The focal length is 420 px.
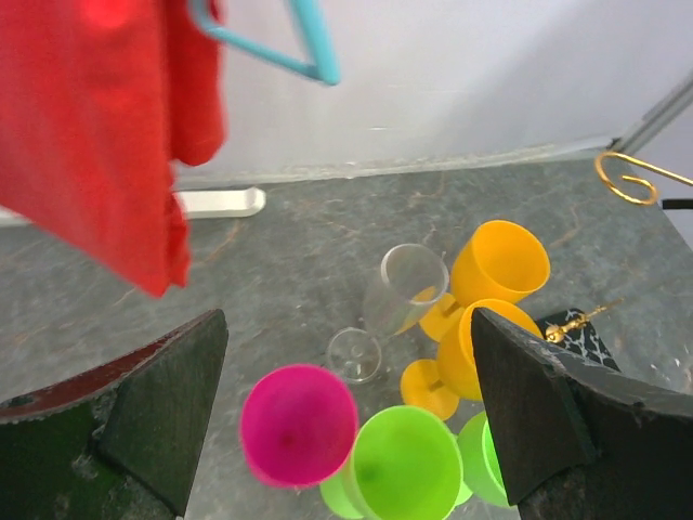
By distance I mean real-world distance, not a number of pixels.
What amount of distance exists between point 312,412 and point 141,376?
0.968 feet

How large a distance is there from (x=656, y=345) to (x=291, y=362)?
1.754 feet

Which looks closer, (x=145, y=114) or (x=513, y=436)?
(x=513, y=436)

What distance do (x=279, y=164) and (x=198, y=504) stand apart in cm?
41.0

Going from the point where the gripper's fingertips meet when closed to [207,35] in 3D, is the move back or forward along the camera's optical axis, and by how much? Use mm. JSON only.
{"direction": "forward", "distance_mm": 32}

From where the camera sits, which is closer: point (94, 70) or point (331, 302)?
point (94, 70)

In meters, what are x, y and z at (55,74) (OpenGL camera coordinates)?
(-0.125, 0.078, -0.176)

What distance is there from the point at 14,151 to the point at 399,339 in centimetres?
41.5

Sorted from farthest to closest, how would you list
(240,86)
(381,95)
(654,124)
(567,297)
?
(654,124) > (567,297) > (381,95) > (240,86)

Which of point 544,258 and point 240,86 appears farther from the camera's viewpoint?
point 240,86

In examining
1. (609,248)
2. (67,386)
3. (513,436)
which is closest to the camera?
(67,386)

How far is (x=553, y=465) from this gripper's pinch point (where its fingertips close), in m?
0.080

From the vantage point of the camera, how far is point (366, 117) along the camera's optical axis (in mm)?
551

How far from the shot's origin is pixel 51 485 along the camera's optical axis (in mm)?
63

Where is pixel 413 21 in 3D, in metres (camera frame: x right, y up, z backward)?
(0.064, 0.255, -0.449)

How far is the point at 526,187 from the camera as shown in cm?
72.1

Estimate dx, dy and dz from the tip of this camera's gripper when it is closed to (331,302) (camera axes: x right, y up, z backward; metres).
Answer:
(-0.024, -0.035, -0.382)

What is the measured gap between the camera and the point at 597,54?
584 mm

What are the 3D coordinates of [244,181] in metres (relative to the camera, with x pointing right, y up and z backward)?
(-0.151, 0.107, -0.583)

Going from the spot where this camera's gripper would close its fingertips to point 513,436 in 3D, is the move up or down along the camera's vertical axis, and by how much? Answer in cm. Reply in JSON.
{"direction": "down", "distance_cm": 2.7}

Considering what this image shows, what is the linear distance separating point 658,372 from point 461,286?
1.241 feet

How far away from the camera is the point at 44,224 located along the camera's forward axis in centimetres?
29.9

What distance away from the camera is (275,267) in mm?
537

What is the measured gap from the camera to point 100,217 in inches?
9.45

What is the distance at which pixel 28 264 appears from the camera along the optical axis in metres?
0.468

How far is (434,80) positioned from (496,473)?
44.3 cm

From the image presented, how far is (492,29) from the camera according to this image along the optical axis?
0.489 meters
